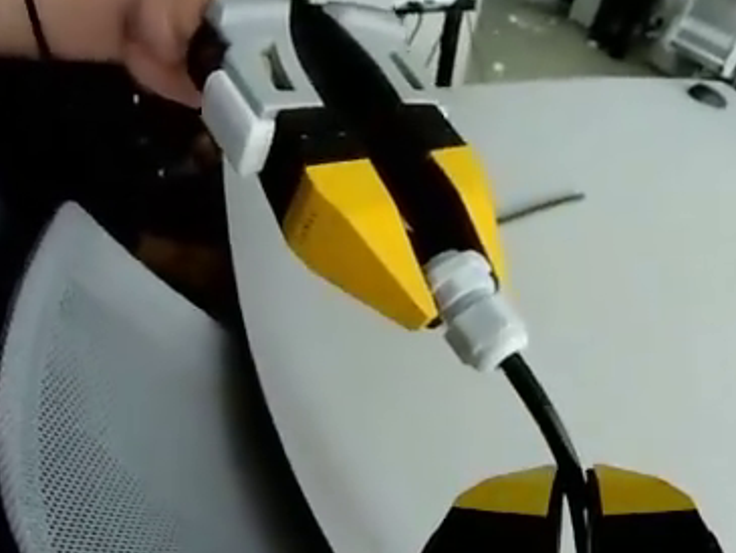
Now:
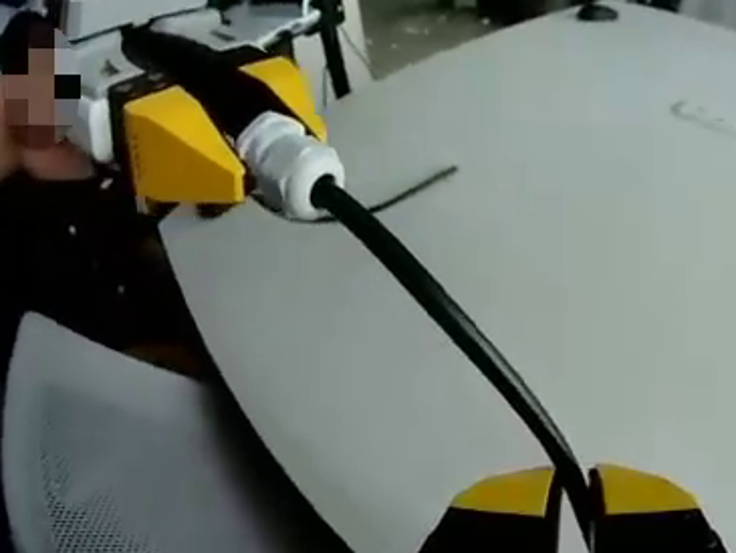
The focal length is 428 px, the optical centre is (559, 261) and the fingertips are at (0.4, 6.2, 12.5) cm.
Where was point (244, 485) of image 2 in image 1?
[239, 447]
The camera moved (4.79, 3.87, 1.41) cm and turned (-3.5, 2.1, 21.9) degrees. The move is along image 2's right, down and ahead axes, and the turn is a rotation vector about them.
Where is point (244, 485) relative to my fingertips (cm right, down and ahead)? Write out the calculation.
Match in image 1: (239, 447)
Lens distortion: too large to triangulate
Estimated depth ≈ 20.3 cm
Right of the camera ≈ -21.5 cm
Down from the camera ≈ 15.4 cm
Offset = (right, down, depth) - fingertips = (-21.5, 15.4, 20.3) - (0.4, 6.2, 12.5) = (-21.9, 9.2, 7.8) cm
Between the fingers? no
